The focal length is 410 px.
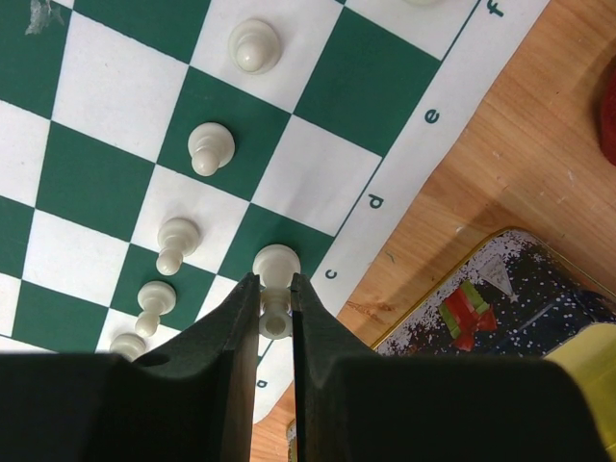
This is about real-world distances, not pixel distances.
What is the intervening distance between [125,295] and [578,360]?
0.220 meters

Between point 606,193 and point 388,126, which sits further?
point 606,193

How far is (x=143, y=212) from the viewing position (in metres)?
0.157

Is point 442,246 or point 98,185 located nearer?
point 98,185

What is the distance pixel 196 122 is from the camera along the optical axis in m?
0.141

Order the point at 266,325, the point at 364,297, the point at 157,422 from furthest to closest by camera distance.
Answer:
1. the point at 364,297
2. the point at 266,325
3. the point at 157,422

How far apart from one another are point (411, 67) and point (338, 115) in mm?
28

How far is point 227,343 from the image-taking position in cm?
8.2

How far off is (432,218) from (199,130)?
0.315 ft

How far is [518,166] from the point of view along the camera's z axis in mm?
159

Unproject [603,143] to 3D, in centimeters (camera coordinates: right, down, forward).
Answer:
(10.5, -3.1, 14.9)

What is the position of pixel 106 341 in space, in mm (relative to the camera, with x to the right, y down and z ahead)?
(-94, 51, 189)

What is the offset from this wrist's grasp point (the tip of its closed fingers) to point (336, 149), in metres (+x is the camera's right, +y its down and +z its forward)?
(0.021, -0.048, 0.000)

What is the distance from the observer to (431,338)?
17.2 cm

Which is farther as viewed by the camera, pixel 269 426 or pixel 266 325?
pixel 269 426

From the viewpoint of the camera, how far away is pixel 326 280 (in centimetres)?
17.9

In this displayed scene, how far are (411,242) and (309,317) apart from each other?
0.087 m

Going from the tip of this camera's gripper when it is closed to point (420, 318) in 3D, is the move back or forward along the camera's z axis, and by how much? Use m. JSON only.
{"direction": "forward", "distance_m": 0.035}

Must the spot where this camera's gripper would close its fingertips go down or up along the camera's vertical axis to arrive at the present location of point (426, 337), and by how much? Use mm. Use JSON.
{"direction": "down", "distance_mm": 26}

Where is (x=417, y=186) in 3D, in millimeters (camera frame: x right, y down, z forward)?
(42, -17, 159)

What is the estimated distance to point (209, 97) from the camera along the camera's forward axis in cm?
13.7

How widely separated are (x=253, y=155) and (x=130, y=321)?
9.8 centimetres

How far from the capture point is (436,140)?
5.90 inches

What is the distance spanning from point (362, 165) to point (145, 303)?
104 mm

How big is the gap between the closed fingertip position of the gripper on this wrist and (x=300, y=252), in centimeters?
2.5

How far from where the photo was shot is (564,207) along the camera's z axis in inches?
6.68

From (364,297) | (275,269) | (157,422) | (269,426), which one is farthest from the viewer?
(269,426)
